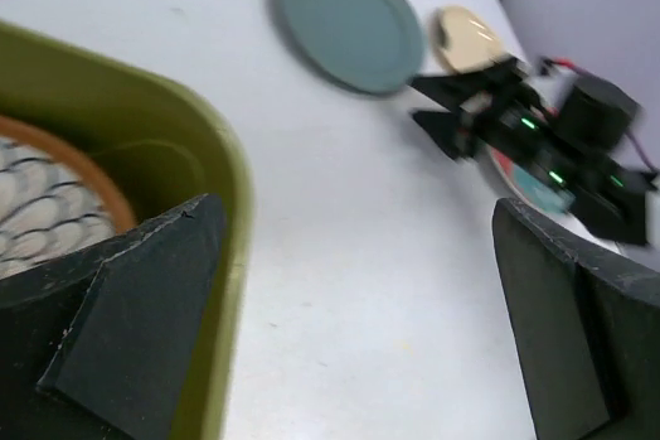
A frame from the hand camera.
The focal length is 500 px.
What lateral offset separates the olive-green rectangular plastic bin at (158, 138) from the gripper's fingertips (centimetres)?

Looks like 13.1 cm to the left.

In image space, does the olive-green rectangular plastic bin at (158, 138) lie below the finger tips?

No.

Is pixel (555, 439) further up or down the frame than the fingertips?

In the frame, pixel (555, 439) appears further down.

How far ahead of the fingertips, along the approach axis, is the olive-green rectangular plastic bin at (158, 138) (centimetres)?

12.0 cm or so.

